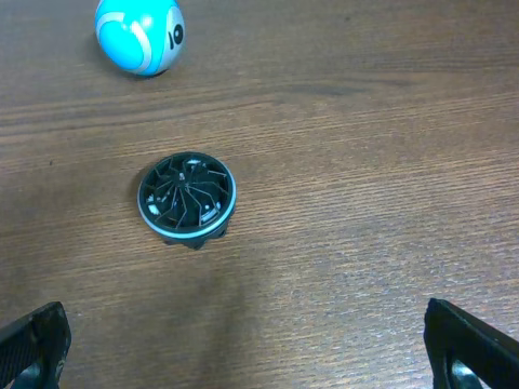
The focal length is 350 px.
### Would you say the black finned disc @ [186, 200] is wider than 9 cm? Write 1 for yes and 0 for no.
0

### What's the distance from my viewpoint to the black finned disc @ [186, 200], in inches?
7 in

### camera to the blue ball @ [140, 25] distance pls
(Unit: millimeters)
219 mm

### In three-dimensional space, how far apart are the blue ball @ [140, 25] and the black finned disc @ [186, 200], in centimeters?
12 cm

